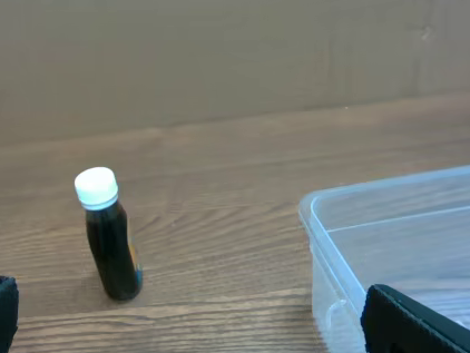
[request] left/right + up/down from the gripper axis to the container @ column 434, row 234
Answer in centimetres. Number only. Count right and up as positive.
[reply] [+18.9, -9.3]
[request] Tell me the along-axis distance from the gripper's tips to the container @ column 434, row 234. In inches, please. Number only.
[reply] 6.2
